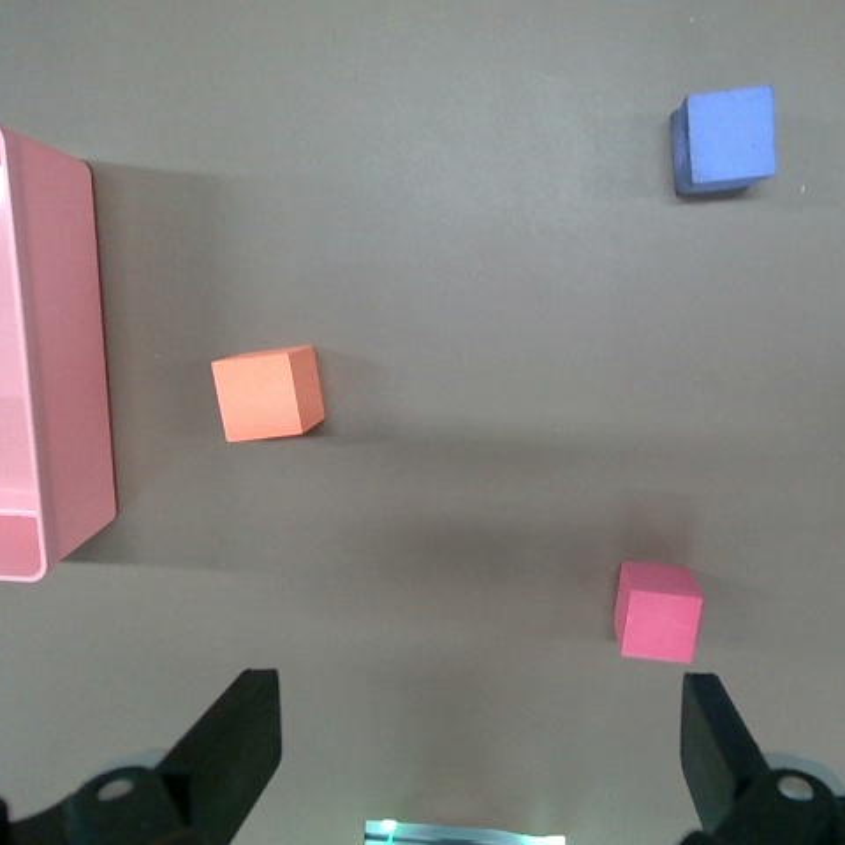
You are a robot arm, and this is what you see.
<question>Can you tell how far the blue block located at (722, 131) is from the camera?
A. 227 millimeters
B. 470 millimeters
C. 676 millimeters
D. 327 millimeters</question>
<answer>B</answer>
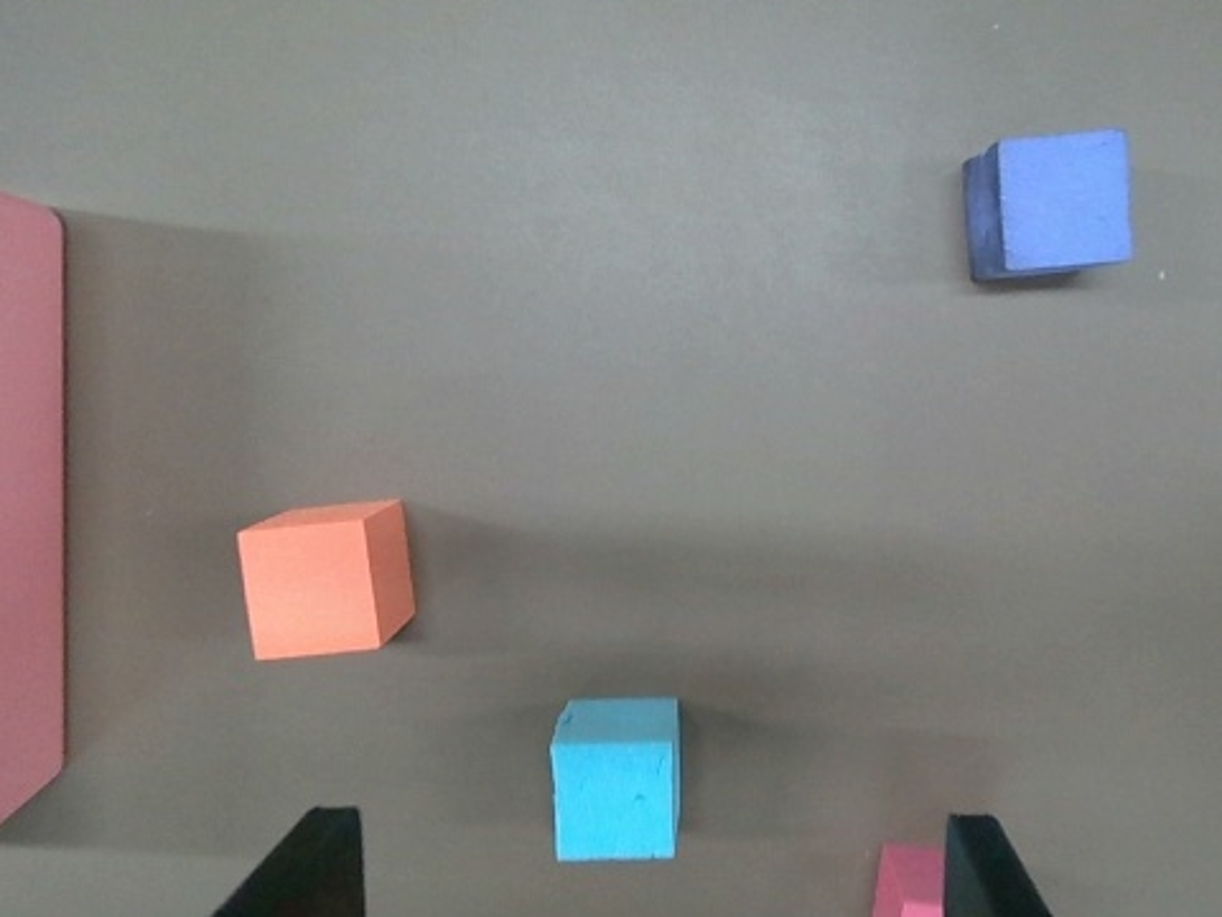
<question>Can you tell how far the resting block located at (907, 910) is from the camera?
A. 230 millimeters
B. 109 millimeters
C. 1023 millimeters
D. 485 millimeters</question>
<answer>D</answer>
